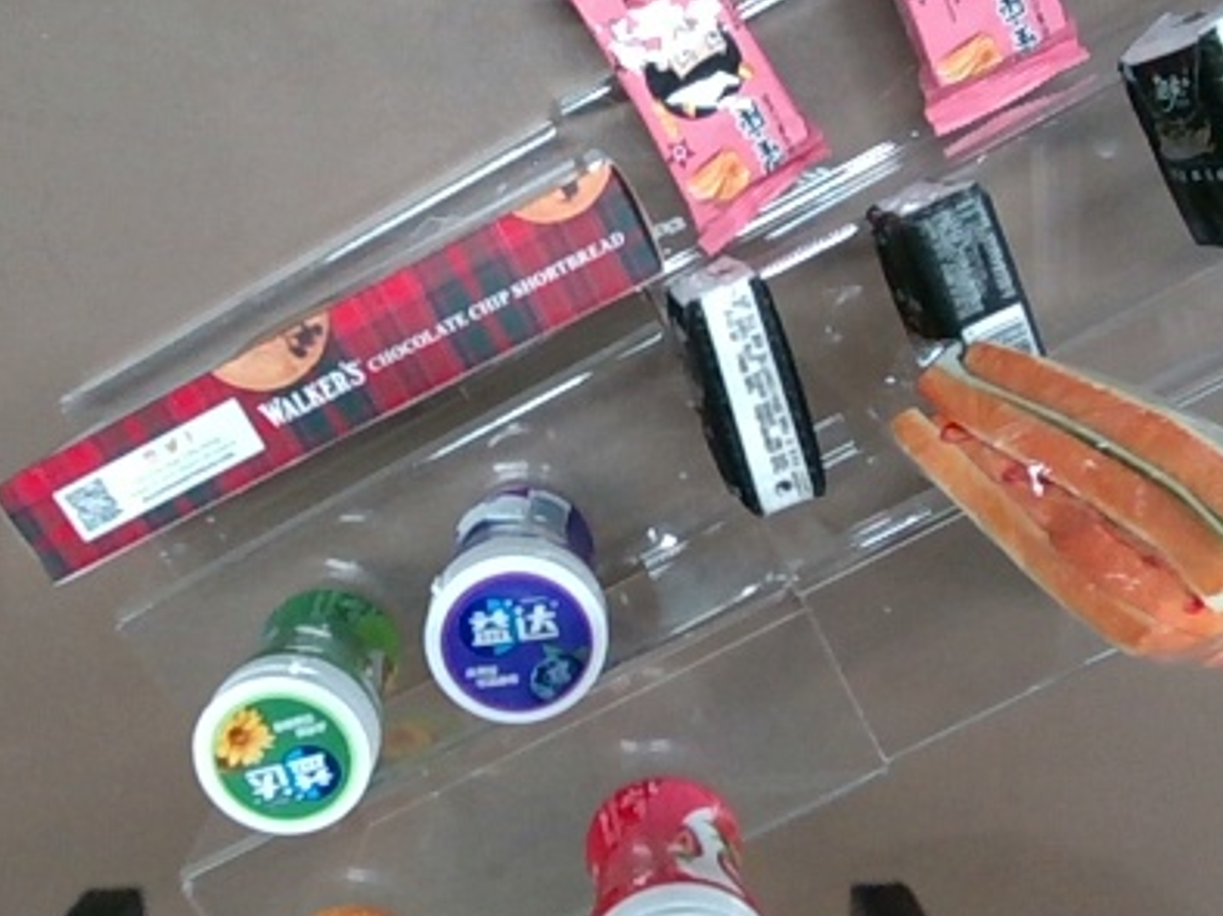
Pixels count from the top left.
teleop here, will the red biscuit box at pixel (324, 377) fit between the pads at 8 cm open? yep
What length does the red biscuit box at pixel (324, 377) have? 23.7 cm
